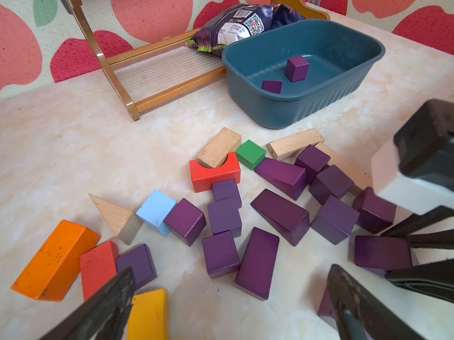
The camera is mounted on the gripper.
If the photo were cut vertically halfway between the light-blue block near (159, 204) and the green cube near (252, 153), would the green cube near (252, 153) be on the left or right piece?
Right
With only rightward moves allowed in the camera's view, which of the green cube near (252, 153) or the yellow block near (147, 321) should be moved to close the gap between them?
The yellow block
